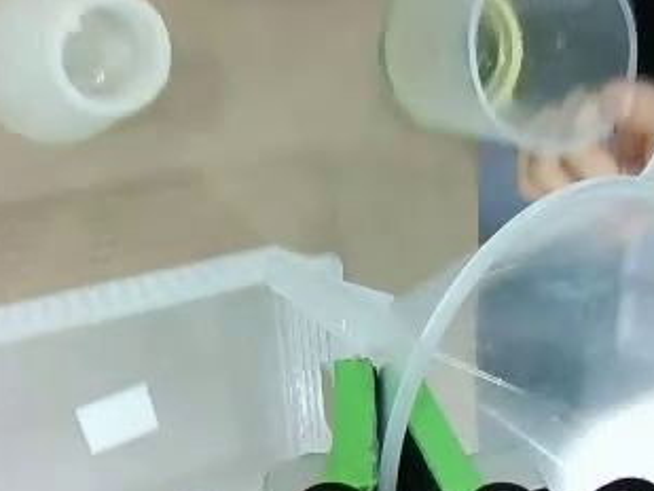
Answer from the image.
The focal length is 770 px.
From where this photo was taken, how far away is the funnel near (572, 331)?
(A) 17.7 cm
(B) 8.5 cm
A
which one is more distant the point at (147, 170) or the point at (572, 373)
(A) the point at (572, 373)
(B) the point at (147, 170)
B
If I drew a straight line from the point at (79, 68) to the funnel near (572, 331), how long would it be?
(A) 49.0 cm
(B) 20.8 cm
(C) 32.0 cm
B
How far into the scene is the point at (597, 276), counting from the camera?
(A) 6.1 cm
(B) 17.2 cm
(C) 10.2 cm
B
